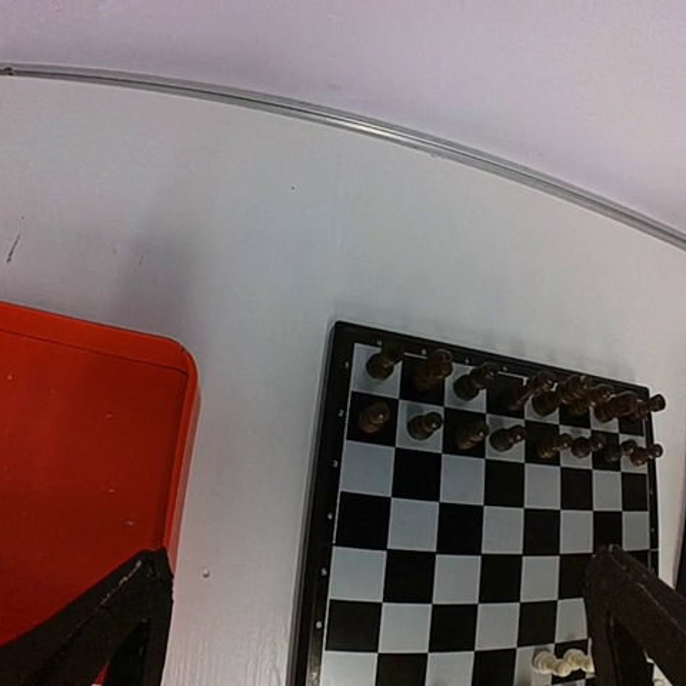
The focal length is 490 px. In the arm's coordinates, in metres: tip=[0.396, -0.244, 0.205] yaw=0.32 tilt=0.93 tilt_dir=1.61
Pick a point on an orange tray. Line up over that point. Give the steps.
Orange tray: pixel (67, 415)
Where the gripper would land: (262, 557)
Offset right in the image ≈ -0.128 m
Offset up in the image ≈ 0.071 m
Image right, in the arm's axes = (cos(yaw), sin(yaw)) = (cos(0.32), sin(0.32)) = (0.949, 0.315)
Image up, in the arm's axes = (-sin(yaw), cos(yaw)) = (-0.315, 0.949)
Move = offset right · image right + offset up · image up = -0.128 · (0.949, 0.315) + 0.071 · (-0.315, 0.949) = (-0.144, 0.027) m
New position = tip + move = (0.396, -0.244) + (-0.144, 0.027) = (0.252, -0.217) m
Distance to move = √((-0.144)² + 0.027²) = 0.147 m
Lined up already (within 0.02 m)? 0.147 ≥ 0.02, so no
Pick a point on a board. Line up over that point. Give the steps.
Board: pixel (448, 553)
Where the gripper would land: (262, 557)
Offset right in the image ≈ 0.111 m
Offset up in the image ≈ 0.004 m
Image right, in the arm's axes = (cos(yaw), sin(yaw)) = (cos(0.32), sin(0.32)) = (0.949, 0.315)
Image up, in the arm's axes = (-sin(yaw), cos(yaw)) = (-0.315, 0.949)
Move = offset right · image right + offset up · image up = 0.111 · (0.949, 0.315) + 0.004 · (-0.315, 0.949) = (0.104, 0.039) m
New position = tip + move = (0.396, -0.244) + (0.104, 0.039) = (0.500, -0.205) m
Distance to move = √(0.104² + 0.039²) = 0.111 m
Lined up already (within 0.02 m)? 0.111 ≥ 0.02, so no
